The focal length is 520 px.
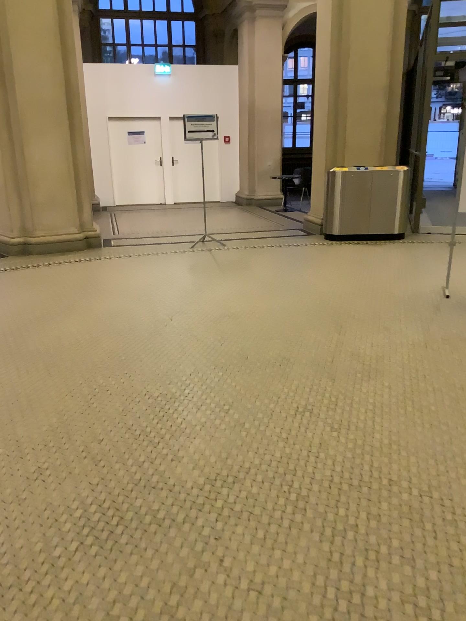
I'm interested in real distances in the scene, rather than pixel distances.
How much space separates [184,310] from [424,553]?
2.89m

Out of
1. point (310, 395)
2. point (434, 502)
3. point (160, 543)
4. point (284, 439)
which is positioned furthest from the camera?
point (310, 395)

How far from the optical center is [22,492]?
84.0 inches

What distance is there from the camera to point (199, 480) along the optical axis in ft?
7.21

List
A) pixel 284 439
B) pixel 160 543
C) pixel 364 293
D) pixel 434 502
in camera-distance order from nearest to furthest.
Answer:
pixel 160 543 → pixel 434 502 → pixel 284 439 → pixel 364 293

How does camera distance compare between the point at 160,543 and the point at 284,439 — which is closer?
the point at 160,543

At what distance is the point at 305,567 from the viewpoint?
173 centimetres

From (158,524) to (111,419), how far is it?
852 mm

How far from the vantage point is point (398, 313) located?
4.23 meters

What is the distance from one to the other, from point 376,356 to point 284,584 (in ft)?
6.49

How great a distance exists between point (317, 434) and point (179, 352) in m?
1.30

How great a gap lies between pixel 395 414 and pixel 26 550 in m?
1.82

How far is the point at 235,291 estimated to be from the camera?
15.9 feet

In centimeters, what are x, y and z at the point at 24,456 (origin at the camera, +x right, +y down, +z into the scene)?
(-96, 70, 239)

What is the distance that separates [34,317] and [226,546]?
9.74 ft

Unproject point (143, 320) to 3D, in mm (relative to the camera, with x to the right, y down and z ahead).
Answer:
(-709, 132, 4125)

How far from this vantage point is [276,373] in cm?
318

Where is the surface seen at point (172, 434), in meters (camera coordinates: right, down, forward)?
(-0.30, 0.65, 2.56)

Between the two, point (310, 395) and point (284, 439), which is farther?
point (310, 395)

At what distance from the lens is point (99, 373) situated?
3.21m

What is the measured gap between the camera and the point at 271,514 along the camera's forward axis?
1984 millimetres

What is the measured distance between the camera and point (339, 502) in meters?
2.04
